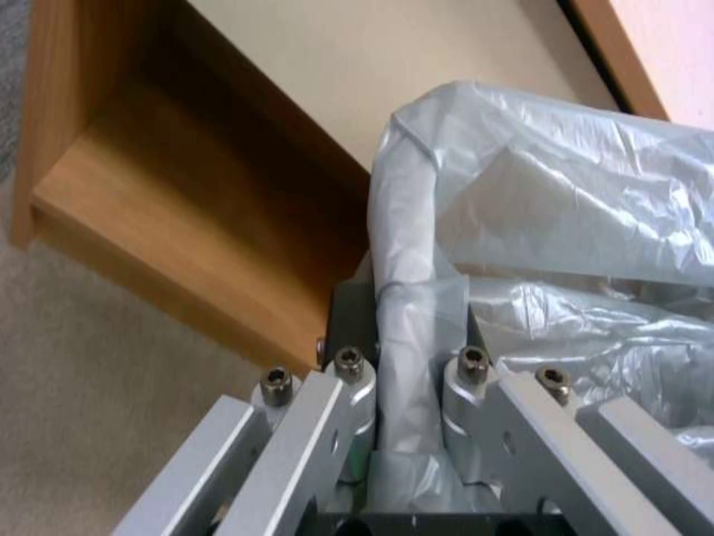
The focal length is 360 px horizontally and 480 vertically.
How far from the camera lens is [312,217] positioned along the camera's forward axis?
22.22 inches

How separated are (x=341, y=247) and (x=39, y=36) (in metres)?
0.397

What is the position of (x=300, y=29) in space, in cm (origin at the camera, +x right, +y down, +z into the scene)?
(-3.6, -11.2, 22.9)

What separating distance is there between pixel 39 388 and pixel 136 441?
8.8cm

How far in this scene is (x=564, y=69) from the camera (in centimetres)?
22.7

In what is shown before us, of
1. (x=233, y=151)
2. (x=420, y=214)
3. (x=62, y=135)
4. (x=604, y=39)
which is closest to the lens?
(x=420, y=214)

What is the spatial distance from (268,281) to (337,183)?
24.0cm

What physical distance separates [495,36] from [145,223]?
0.353 meters

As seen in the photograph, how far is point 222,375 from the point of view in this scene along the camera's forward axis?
0.434 metres

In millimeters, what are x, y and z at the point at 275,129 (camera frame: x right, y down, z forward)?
(-132, -169, 594)

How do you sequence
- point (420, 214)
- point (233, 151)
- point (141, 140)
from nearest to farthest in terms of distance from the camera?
point (420, 214) < point (141, 140) < point (233, 151)

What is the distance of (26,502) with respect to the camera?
0.934ft

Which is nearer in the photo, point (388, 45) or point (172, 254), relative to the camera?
point (388, 45)

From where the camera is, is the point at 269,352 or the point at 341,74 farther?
the point at 269,352

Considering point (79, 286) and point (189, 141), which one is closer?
point (79, 286)

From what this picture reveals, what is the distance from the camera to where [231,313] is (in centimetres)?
40.6

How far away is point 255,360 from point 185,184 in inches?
7.11

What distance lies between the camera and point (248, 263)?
447mm

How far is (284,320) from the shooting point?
0.451 m

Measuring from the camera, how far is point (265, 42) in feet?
0.771

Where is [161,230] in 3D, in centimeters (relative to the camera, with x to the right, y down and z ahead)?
(-20.9, -2.9, 38.9)

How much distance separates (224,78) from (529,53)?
0.466 meters

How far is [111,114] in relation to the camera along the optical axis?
40.4cm
